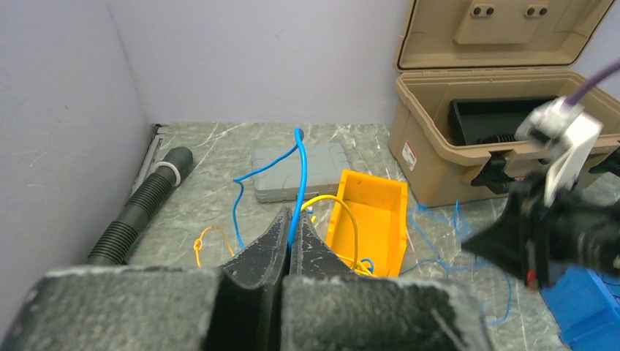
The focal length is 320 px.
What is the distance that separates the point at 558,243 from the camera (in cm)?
26.1

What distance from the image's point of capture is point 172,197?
609 mm

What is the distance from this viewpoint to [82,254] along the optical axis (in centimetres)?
49.9

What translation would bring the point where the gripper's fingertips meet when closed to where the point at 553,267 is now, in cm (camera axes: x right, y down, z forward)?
(21.7, 6.0, 12.0)

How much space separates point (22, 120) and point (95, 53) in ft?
0.70

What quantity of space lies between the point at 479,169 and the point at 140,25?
68.1cm

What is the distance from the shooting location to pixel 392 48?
67.9 cm

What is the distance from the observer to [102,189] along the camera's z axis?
21.98 inches

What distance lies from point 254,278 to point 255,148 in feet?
2.19

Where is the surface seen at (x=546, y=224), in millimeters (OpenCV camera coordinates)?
(195, 38, 256)

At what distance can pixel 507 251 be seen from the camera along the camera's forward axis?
31.7cm

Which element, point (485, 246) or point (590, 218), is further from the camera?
point (485, 246)

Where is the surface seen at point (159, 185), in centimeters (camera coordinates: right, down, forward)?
(-27.6, 1.4, 58.0)

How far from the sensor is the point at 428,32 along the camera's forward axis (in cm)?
63.1

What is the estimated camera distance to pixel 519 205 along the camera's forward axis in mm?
284

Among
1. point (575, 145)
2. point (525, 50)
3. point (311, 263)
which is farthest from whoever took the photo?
point (525, 50)

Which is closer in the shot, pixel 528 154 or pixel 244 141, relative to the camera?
pixel 528 154

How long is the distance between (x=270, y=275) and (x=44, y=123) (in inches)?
19.70

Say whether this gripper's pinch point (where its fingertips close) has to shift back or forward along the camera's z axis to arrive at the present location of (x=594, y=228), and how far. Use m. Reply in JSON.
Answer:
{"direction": "forward", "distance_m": 0.093}

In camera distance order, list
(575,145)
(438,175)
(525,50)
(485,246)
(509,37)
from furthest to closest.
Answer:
(525,50) > (509,37) > (438,175) > (485,246) > (575,145)

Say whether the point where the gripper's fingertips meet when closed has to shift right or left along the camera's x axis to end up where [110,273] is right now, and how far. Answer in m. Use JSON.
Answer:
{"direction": "left", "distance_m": 0.016}

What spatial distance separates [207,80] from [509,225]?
642 mm

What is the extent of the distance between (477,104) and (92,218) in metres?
0.79

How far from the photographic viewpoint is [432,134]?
1.719 ft

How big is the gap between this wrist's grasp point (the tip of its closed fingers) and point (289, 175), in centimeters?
46.1

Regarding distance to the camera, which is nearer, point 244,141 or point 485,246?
point 485,246

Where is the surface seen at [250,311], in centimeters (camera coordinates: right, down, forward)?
(-0.9, 2.0, 4.7)
